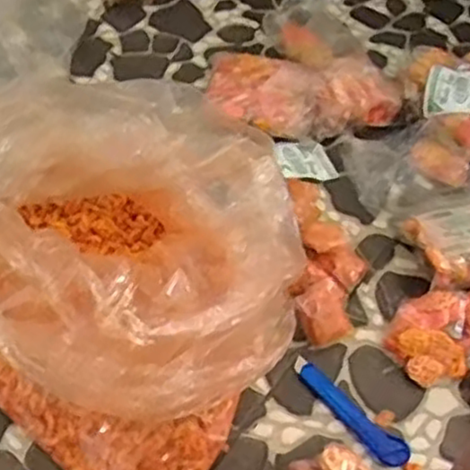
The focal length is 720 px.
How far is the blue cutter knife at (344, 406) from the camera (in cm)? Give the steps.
Opposite edges: (294, 368), (407, 463)
Physical size across the view ≈ 16.1 cm
Apparent size = √((407 − 294)² + (463 − 368)²) = 148 px
Distance from the camera = focal length × physical size / apparent size = 720 × 16.1 / 148 = 78.3 cm
